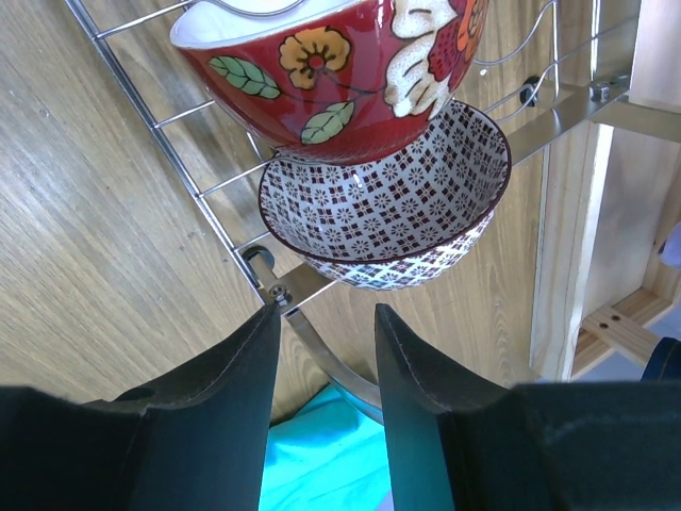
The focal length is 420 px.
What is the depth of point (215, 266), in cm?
28.5
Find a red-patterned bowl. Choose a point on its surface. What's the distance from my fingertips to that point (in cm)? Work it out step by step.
Where the fingertips would meet: pixel (326, 313), depth ≈ 14.9 cm
Red-patterned bowl: pixel (421, 194), depth ≈ 21.2 cm
Ahead = object depth - fingertip depth = 21.2 - 14.9 = 6.3 cm
Right of the fingertips ≈ 4.6 cm
Down from the fingertips ≈ -5.2 cm
Total distance = √(ahead² + right² + down²) = √(6.3² + 4.6² + (-5.2)²) = 9.4 cm
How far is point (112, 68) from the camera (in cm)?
19.5
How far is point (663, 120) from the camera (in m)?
0.256
